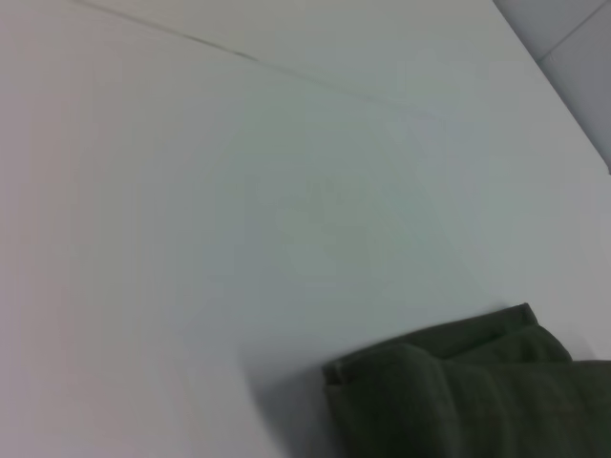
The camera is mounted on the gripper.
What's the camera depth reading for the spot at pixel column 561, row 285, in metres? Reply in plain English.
Estimated at 0.430 meters.
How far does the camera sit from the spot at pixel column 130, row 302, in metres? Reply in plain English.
The camera is 0.202 meters from the spot at pixel column 130, row 302.
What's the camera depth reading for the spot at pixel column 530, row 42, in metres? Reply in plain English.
About 0.809 meters from the camera.
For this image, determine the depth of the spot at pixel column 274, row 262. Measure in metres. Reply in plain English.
It's about 0.258 meters away.
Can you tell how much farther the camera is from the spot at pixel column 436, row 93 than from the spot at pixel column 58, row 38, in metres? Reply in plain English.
The spot at pixel column 436, row 93 is farther by 0.247 meters.
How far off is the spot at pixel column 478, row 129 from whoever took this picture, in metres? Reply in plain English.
It's roughly 0.516 meters from the lens.
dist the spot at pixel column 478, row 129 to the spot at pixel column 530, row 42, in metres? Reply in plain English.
Roughly 0.375 meters in a straight line.
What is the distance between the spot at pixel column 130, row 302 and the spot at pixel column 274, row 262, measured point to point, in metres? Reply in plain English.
My estimate is 0.074 meters.
